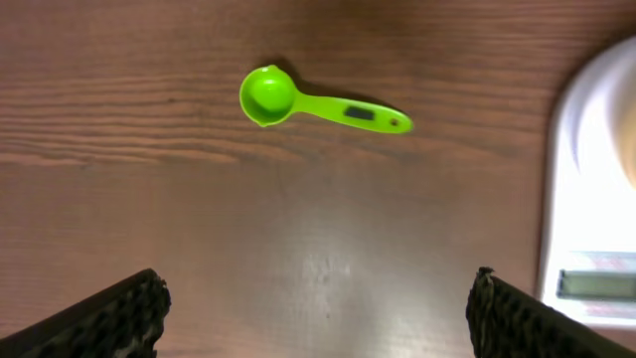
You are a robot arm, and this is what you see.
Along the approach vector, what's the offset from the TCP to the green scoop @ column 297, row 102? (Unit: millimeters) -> 193
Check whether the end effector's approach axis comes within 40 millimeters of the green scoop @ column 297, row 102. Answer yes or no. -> yes
